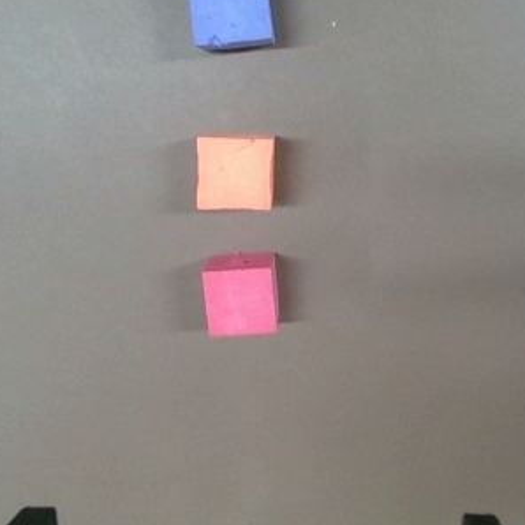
### From this photo, how wide is the orange block? Use millimetres. No need to be exact. Write numbers in words.
Sixty-one millimetres

### For this image, determine the depth of the orange block. Use millimetres. No need to be exact. Write numbers in words.
Five hundred sixty-four millimetres

